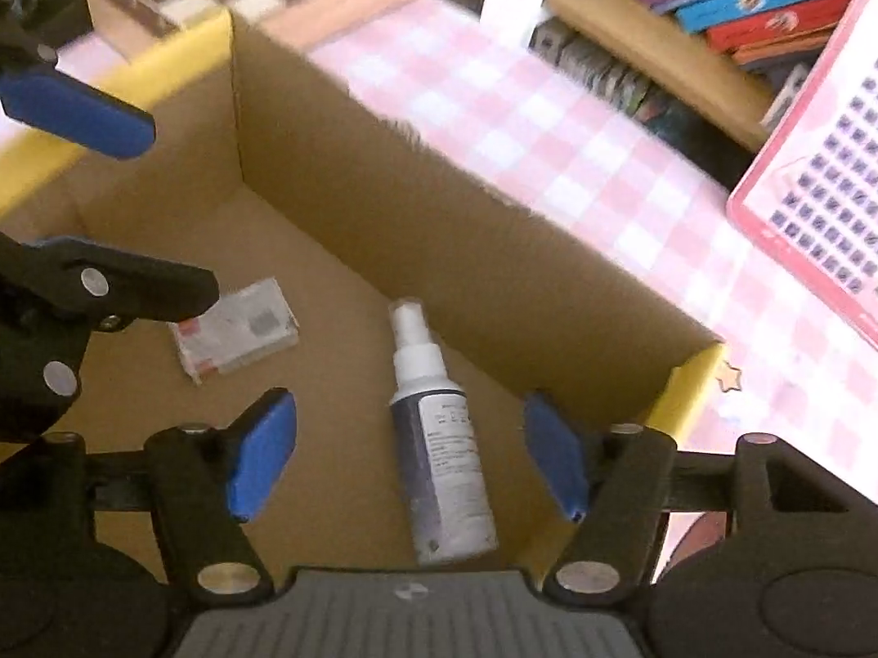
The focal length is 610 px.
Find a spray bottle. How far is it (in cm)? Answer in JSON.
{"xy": [452, 525], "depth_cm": 21.6}
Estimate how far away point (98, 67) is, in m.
0.38
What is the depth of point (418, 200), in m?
0.23
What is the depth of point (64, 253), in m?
0.11
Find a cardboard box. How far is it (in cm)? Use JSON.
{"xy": [271, 174], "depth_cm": 30.2}
